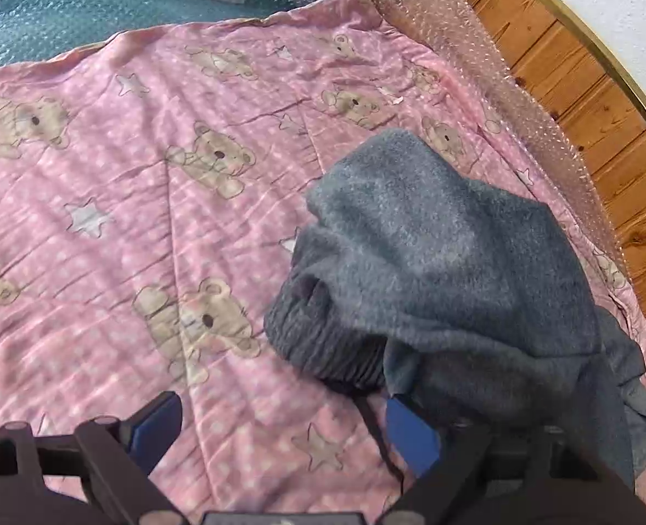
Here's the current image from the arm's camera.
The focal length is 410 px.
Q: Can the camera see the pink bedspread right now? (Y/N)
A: Y
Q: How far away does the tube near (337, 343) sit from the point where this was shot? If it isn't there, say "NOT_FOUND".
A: NOT_FOUND
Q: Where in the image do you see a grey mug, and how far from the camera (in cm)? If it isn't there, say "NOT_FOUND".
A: NOT_FOUND
